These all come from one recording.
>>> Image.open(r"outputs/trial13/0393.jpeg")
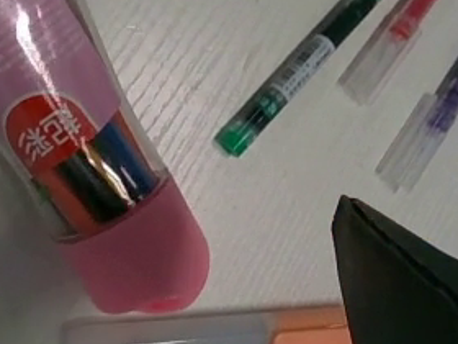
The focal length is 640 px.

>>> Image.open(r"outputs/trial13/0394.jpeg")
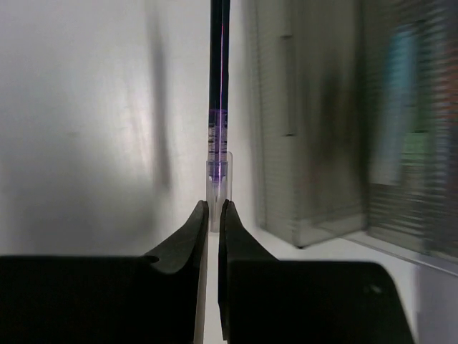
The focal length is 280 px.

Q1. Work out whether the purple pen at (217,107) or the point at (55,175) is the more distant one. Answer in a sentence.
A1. Between the point at (55,175) and the purple pen at (217,107), the one that lies farther from the camera is the point at (55,175).

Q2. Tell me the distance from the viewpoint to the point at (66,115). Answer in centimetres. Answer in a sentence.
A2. Seen from the camera, the point at (66,115) lies at a depth of 19.0 centimeters.

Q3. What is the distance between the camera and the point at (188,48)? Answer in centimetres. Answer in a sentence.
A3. The point at (188,48) is at a depth of 22.1 centimeters.

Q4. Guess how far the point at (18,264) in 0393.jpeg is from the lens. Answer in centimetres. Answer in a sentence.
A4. The photo places the point at (18,264) in 0393.jpeg at a depth of 21.1 centimeters.

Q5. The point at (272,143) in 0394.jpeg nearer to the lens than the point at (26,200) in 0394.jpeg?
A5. No.

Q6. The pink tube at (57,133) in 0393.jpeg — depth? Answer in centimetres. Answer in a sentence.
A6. Relative to the camera, the pink tube at (57,133) in 0393.jpeg sits at a depth of 17.5 centimeters.

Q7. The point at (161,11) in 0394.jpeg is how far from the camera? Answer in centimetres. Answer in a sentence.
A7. As far as I can tell, the point at (161,11) in 0394.jpeg is 21.0 centimeters from the camera.

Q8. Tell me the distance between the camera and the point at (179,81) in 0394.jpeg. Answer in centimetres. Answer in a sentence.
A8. The estimated depth of the point at (179,81) in 0394.jpeg from the camera is 22.0 centimeters.

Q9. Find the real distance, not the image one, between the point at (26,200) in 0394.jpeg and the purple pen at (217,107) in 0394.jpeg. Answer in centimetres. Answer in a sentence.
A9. The distance separating the point at (26,200) in 0394.jpeg and the purple pen at (217,107) in 0394.jpeg is roughly 14.9 centimeters.

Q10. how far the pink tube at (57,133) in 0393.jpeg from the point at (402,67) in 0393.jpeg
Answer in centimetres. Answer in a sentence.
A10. The distance of the pink tube at (57,133) in 0393.jpeg from the point at (402,67) in 0393.jpeg is about 16.2 centimeters.

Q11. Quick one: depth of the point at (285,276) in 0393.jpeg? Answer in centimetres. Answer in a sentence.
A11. The distance from the camera to the point at (285,276) in 0393.jpeg is 25.7 centimeters.

